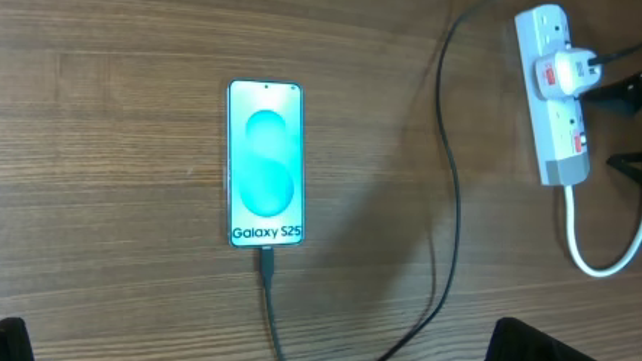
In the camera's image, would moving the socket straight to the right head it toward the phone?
no

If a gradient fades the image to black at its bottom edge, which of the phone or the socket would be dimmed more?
the phone

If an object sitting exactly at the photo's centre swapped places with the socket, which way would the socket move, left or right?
left

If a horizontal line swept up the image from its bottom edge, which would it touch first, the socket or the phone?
the phone

